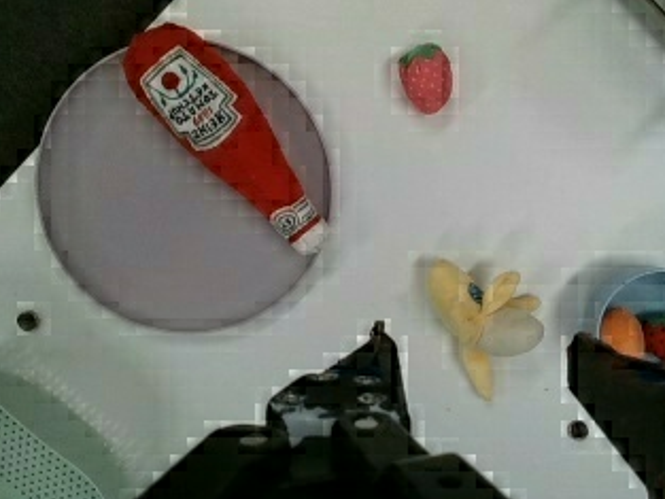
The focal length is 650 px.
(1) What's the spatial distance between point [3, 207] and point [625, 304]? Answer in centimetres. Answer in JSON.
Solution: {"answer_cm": 56.8}
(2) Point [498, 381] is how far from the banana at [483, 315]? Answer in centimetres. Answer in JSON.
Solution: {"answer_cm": 6.7}
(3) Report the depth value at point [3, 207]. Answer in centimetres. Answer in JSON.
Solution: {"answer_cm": 60.5}
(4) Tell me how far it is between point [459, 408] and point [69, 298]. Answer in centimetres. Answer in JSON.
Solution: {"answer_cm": 36.6}
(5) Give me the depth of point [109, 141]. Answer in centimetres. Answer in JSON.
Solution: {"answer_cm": 59.1}
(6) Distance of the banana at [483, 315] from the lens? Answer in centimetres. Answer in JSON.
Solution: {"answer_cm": 57.0}
